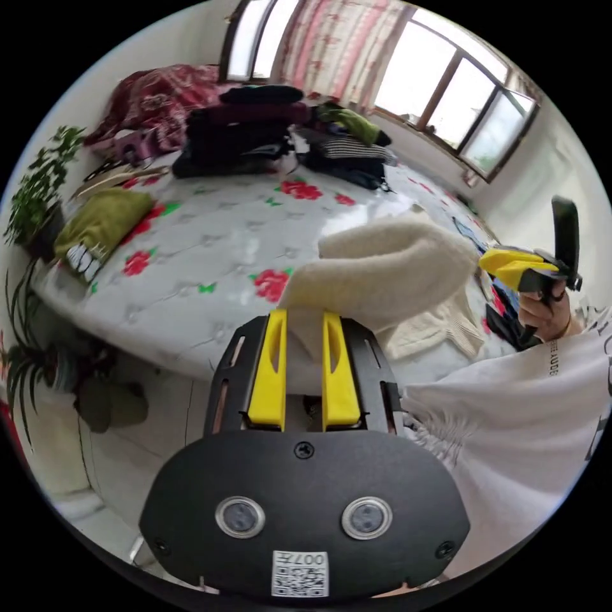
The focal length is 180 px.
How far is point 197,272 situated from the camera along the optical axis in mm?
463

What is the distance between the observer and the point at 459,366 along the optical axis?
0.507 meters

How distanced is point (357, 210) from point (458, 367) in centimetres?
81.5

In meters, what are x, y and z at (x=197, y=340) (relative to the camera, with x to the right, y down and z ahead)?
(-0.266, 0.071, 0.385)

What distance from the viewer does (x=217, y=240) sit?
52.9 centimetres

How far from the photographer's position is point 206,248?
0.508m

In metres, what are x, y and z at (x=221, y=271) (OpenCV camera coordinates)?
(-0.251, -0.117, 0.483)

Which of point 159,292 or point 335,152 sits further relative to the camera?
point 335,152

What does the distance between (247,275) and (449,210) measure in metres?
2.130

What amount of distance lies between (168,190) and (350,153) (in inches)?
40.62

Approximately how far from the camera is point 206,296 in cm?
43.6

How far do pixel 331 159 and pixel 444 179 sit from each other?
2.734 metres

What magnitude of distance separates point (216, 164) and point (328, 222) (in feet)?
2.090

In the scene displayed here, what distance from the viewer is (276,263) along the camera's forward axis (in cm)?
53.6

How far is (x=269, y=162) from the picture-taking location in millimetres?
767

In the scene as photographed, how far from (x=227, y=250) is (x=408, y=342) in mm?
636

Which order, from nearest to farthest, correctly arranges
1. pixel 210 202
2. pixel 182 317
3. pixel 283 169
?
pixel 182 317 → pixel 210 202 → pixel 283 169

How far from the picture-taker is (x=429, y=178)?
197.4 centimetres

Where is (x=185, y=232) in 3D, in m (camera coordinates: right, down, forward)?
(-0.437, -0.281, 0.517)

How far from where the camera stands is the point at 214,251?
0.508m

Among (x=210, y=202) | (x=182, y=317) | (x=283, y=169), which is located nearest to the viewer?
(x=182, y=317)

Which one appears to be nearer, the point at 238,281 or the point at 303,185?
the point at 238,281

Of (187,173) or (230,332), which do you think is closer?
(230,332)
